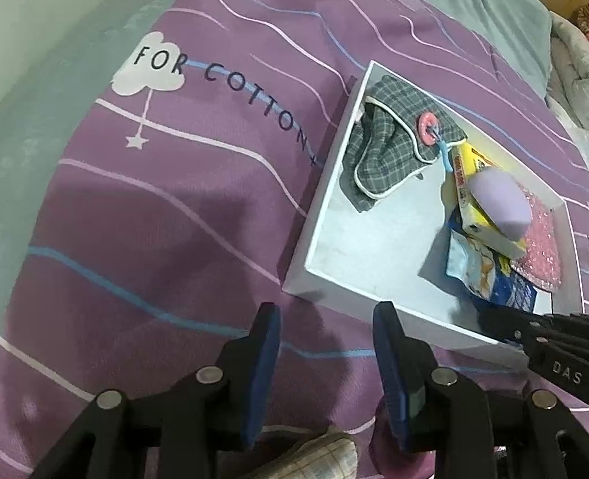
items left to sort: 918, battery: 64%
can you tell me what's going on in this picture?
a black gripper is next to an open white bin with a few small items in it, sitting on purple striped fabric.

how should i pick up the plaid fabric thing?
pinch a fold and lift gently

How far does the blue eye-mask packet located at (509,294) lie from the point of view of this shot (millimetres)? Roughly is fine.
Looks like 230 millimeters.

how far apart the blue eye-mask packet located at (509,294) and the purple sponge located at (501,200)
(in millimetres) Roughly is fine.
Looks like 77 millimeters.

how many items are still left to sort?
918 items

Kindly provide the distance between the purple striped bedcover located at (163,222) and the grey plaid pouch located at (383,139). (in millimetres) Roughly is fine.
Roughly 150 millimeters.

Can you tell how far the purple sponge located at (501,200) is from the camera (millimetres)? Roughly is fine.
229 millimeters, roughly.

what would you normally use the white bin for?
it's for storing and carrying small things.

